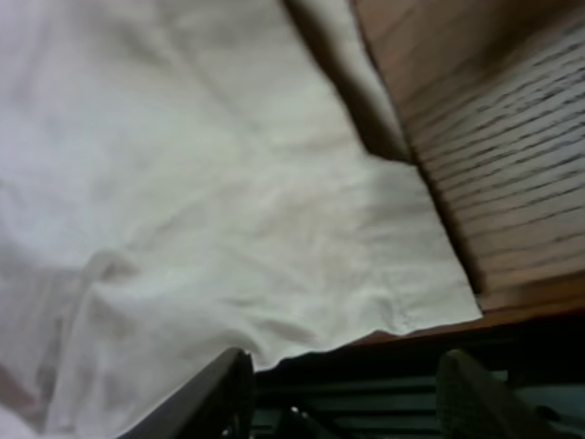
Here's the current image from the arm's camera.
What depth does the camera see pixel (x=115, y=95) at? 0.159 m
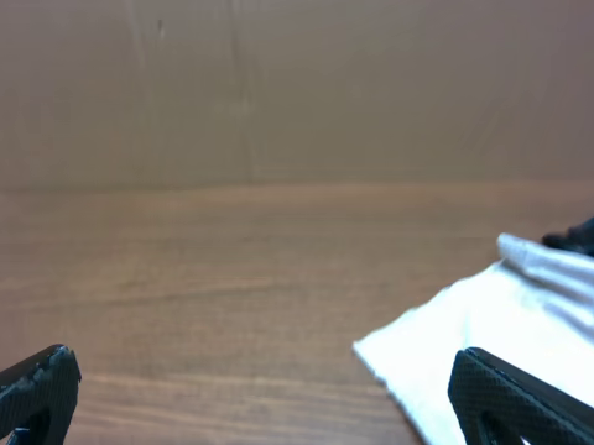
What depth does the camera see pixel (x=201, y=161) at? 0.628 m
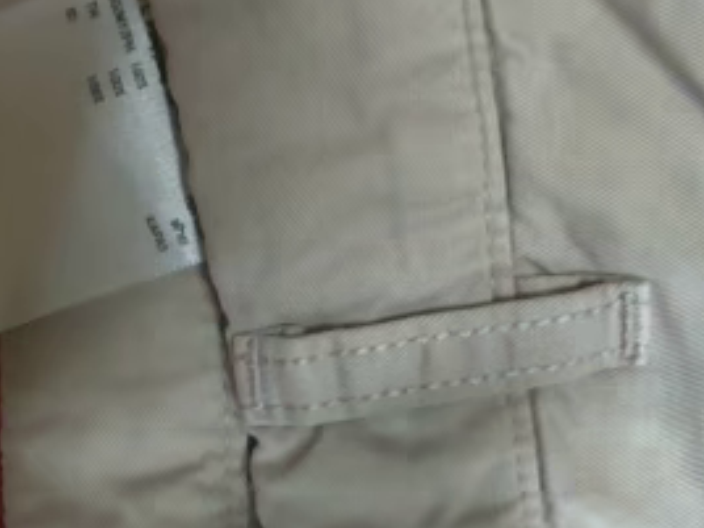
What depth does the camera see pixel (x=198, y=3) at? 0.113 m
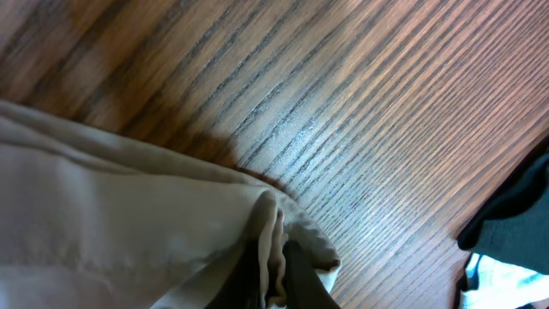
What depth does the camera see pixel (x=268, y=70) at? 0.076 m
